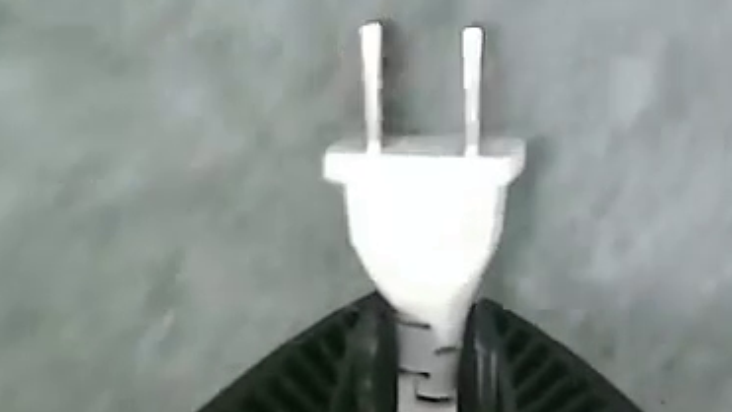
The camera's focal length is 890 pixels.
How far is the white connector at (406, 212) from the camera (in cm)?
11.2
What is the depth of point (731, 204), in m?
0.130
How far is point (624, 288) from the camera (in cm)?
13.6
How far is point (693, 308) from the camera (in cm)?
13.8
